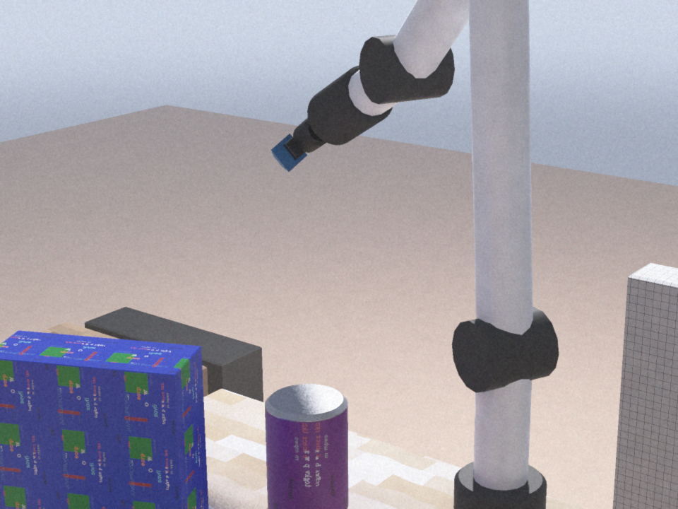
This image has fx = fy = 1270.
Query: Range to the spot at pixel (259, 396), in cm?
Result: approx. 322.9 centimeters
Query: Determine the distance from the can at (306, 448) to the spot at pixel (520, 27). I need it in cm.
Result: approx. 40.0 centimeters
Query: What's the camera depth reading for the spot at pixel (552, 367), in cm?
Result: approx. 109.7 centimeters
